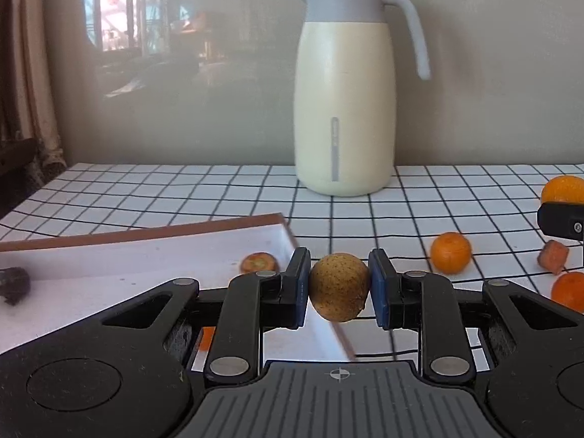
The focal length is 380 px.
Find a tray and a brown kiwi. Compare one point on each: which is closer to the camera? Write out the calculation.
Tray: pixel (139, 237), depth ≈ 30.2 cm
Brown kiwi: pixel (339, 288), depth ≈ 12.4 cm
Comparison: 12.4 < 30.2
Closer: brown kiwi
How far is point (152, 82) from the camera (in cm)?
56.6
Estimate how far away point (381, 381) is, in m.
0.057
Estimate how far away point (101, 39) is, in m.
0.536
